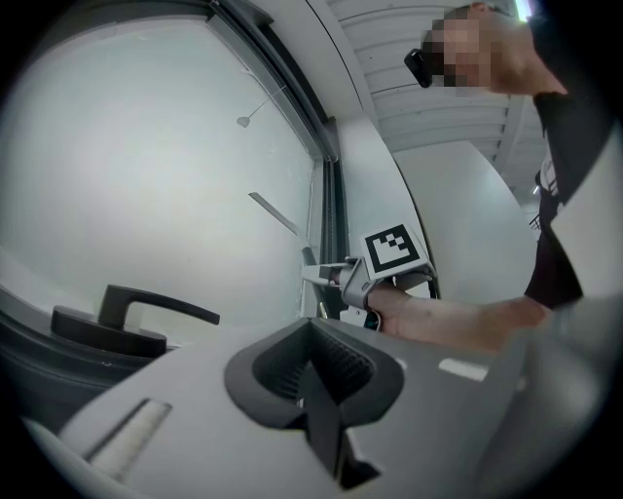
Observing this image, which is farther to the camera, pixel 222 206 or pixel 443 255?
pixel 443 255

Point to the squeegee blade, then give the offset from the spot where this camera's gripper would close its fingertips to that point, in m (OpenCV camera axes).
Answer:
(274, 213), offset (-0.090, -0.133, 0.210)

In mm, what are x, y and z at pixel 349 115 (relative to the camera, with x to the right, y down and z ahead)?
(306, -1049, 896)

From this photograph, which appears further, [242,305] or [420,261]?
[242,305]

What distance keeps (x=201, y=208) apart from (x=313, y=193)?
434 mm

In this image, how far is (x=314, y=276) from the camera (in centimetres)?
22.5

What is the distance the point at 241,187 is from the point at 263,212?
0.07 metres

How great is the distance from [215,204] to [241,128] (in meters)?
0.22

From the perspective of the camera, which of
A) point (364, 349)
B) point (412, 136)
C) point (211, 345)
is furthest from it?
point (412, 136)

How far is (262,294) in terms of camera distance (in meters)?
0.27

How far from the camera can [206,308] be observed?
0.560 feet

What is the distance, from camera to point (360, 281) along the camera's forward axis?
0.525 feet

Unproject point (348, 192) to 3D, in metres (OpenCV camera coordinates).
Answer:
(0.156, -0.240, 0.585)

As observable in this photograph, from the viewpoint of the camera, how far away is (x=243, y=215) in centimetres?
25.9

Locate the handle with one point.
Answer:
(114, 305)

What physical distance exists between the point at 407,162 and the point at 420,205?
0.24m

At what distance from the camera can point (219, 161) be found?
217 mm

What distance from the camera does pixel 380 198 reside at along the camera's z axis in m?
0.50

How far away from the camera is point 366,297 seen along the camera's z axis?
0.15 m
